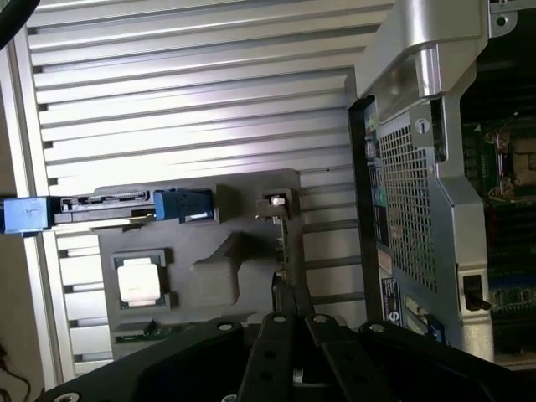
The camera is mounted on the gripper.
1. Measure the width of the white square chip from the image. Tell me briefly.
For the white square chip, the width is 1.6 inches.
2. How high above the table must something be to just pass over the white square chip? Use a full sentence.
Measured up from the table, the highest point of the white square chip is at 1.0 inches.
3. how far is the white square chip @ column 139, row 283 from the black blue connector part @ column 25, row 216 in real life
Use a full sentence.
In the real scene, the black blue connector part @ column 25, row 216 and the white square chip @ column 139, row 283 are separated by 6.4 inches, point to point.
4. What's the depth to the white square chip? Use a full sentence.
The white square chip has a depth from the camera of 13.2 inches.
